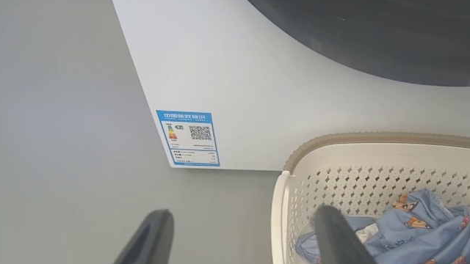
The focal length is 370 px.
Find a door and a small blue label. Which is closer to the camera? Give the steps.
Door: pixel (446, 23), depth ≈ 28.0 cm
Small blue label: pixel (188, 138), depth ≈ 47.2 cm
Compare the depths: 28.0 < 47.2
Closer: door
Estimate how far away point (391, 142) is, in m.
0.409
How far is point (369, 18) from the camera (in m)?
0.280
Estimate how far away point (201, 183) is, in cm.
53.1
